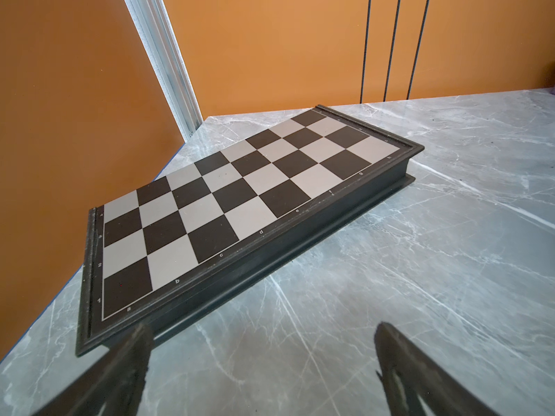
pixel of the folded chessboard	[228, 202]
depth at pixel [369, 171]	22.0 cm
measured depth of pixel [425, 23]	33.5 cm
